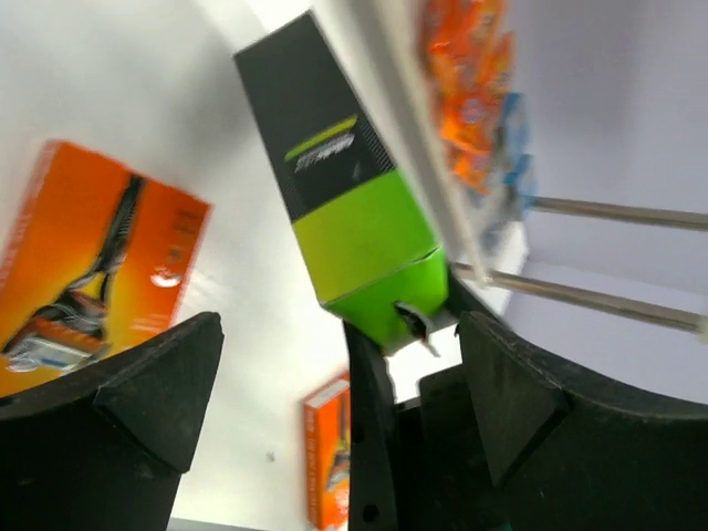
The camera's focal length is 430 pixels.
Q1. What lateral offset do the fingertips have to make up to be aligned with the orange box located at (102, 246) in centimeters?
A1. Left: 14.0 cm.

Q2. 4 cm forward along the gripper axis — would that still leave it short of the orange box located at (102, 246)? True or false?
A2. True.

